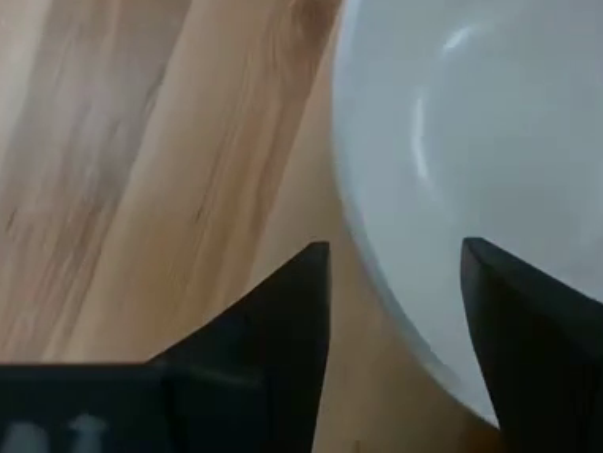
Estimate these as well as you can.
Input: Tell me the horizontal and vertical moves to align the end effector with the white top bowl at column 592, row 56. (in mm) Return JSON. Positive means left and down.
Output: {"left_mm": -71, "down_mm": -34}
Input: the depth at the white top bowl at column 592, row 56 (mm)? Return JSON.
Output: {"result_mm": 170}
